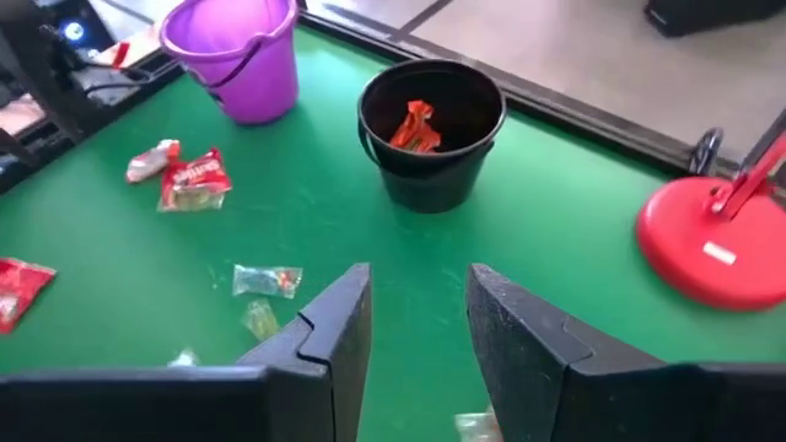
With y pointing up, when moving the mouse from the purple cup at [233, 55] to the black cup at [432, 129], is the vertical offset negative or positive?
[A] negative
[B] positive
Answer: [A]
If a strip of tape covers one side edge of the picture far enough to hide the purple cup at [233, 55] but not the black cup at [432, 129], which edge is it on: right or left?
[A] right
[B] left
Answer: [B]
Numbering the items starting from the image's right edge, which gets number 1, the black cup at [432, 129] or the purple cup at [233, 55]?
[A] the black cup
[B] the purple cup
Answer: [A]
